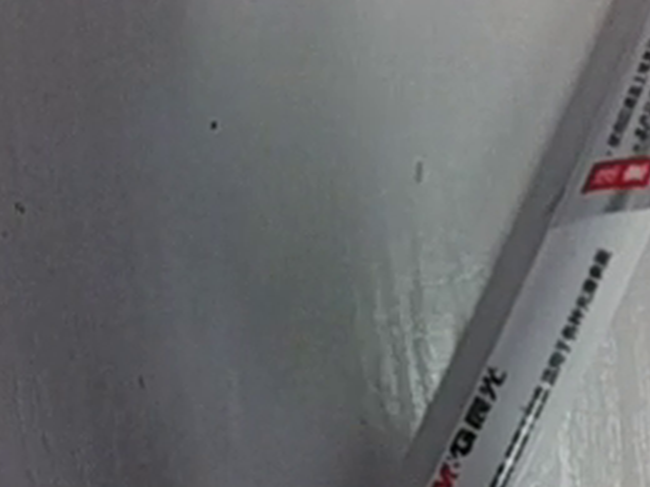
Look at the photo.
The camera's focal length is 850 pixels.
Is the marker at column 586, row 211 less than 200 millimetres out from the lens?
yes
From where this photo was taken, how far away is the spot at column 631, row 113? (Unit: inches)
3.7 inches
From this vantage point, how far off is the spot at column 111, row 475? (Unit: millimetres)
93 millimetres
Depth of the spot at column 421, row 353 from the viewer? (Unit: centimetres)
9.5 centimetres
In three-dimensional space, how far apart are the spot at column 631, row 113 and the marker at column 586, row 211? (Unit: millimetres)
13 millimetres
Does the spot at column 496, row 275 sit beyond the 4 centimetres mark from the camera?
yes
